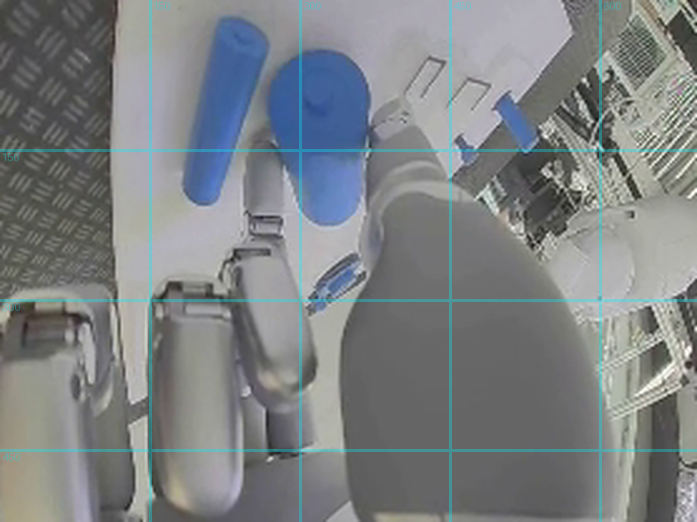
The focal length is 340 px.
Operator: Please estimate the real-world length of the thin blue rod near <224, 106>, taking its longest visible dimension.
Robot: About 2.0 inches
